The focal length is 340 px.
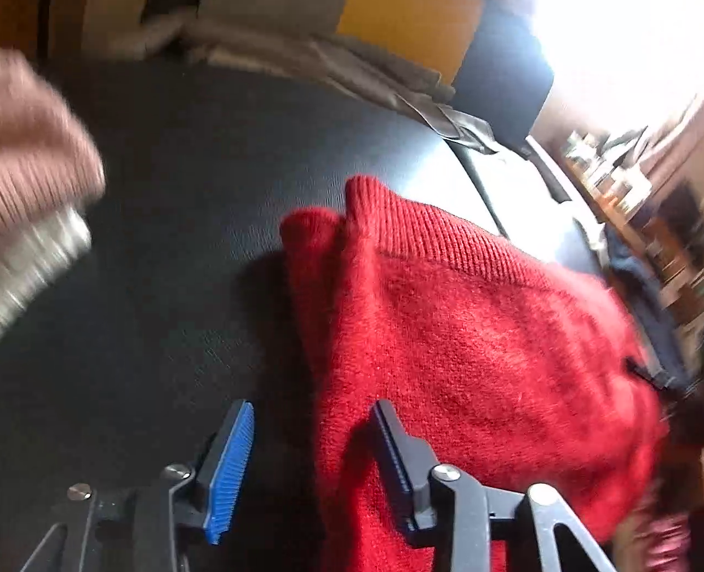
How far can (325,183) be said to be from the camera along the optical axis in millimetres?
280

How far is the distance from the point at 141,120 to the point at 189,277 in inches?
7.70

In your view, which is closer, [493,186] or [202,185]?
[202,185]

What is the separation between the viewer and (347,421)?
0.116 metres

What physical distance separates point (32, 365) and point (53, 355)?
0.52 inches

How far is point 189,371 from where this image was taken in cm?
14.0

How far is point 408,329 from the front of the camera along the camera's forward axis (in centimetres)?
15.9

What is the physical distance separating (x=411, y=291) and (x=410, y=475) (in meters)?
0.107

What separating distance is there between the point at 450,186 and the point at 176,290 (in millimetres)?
339

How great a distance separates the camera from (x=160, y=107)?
262 millimetres

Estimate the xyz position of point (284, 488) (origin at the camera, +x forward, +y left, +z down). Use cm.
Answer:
(12.6, 2.8, 8.8)

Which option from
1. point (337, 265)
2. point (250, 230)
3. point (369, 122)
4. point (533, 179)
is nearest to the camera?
point (337, 265)

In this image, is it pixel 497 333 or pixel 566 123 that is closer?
pixel 497 333

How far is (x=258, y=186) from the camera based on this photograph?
24.0cm

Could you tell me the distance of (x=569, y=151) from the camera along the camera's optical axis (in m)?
1.264

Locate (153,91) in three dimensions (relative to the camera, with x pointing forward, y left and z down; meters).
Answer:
(0.277, 0.206, -0.221)

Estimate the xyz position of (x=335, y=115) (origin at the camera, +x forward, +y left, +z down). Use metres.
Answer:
(0.381, 0.015, -0.211)

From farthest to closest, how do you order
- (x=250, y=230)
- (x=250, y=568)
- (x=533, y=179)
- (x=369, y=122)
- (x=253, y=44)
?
(x=533, y=179) > (x=253, y=44) > (x=369, y=122) > (x=250, y=230) > (x=250, y=568)

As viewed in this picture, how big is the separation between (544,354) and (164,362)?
21.8cm

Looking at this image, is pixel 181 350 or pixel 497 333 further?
pixel 497 333

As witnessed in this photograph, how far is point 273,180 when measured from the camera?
252 millimetres

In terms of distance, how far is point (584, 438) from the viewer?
16.3cm

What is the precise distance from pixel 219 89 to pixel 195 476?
0.392 metres
